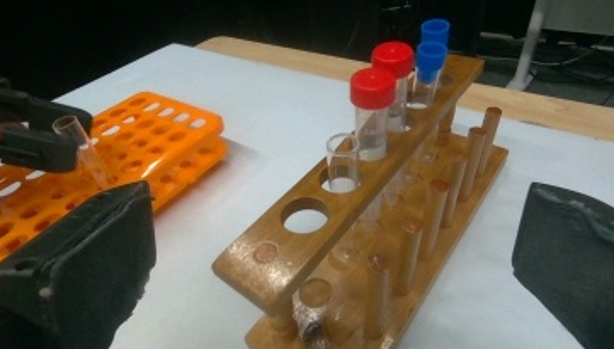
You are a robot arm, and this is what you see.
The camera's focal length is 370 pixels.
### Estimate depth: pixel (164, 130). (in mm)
Roughly 325 millimetres from the viewpoint.

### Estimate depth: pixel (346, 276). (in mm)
Roughly 227 millimetres from the viewpoint.

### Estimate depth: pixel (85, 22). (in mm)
Roughly 1046 millimetres from the viewpoint.

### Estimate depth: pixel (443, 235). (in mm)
Roughly 243 millimetres from the viewpoint.

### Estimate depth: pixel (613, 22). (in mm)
Roughly 1323 millimetres from the viewpoint.

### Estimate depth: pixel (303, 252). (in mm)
Roughly 156 millimetres from the viewpoint.

